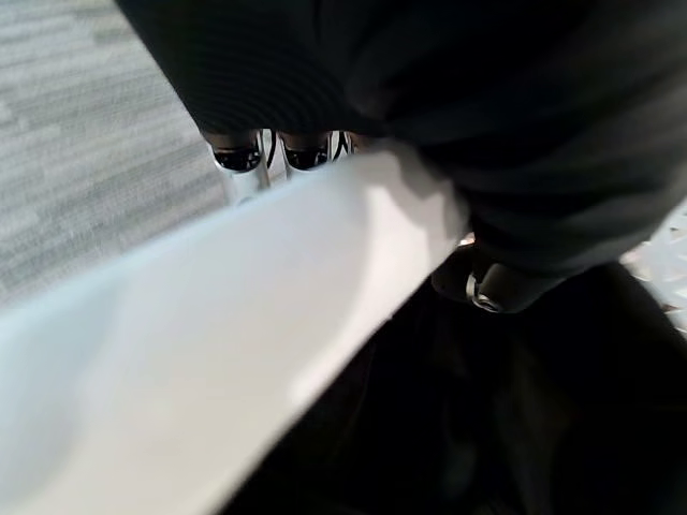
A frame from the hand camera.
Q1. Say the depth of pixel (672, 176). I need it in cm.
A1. 5.0

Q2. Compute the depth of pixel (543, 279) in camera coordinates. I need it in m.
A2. 0.086

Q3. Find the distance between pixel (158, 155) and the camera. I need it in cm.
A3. 61.6

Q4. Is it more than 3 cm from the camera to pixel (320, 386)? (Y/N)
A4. Y

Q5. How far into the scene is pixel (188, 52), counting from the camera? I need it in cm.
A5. 6.0

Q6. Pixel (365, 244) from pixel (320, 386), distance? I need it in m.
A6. 0.028

